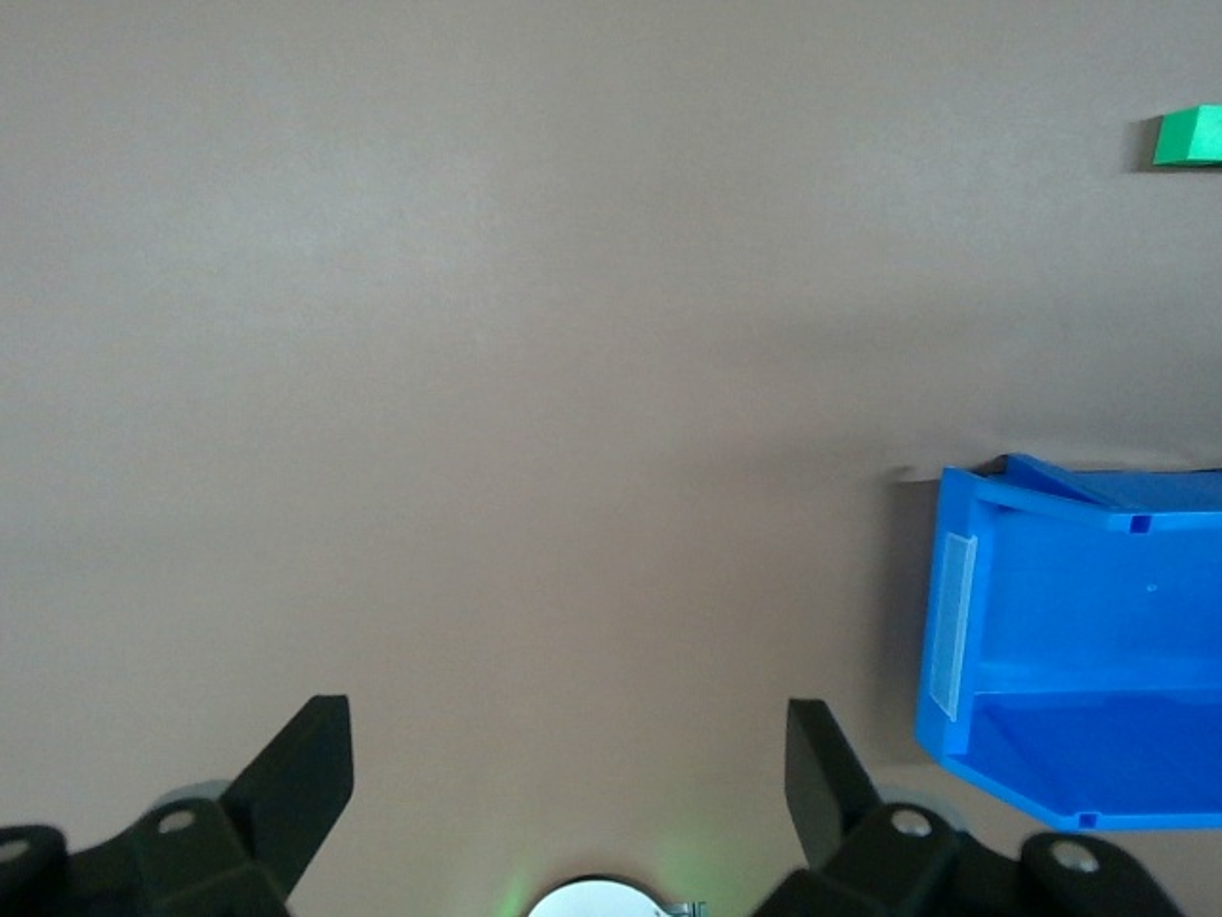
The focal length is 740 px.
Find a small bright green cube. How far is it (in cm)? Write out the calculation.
Pixel: (1190, 134)
Edge pixels: (1187, 109), (1187, 165)
Size in pixels = 165 − 109 = 56 px
Real size ≈ 4.0 cm
Distance from the camera = focal length × real size / size in pixels = 740 × 4.0 / 56 = 52.9 cm
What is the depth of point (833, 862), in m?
0.10
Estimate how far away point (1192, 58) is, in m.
0.54
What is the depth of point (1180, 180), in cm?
55.3
